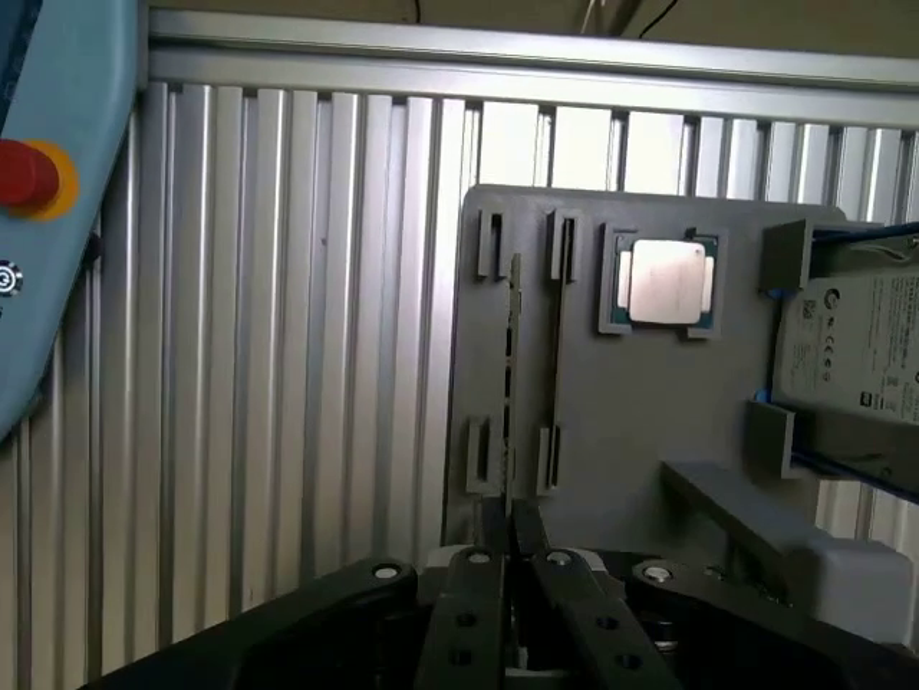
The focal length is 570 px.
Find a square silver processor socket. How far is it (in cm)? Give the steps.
Location: (665, 273)
Edges: (619, 282), (712, 282)
Span in the image = 712 − 619 = 93 px
Physical span ≈ 4.9 cm
Depth = focal length × physical span ÷ span in the image = 570 × 4.9 ÷ 93 = 30.0 cm
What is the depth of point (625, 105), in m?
0.30
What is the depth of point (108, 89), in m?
0.26
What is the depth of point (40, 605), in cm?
31.4
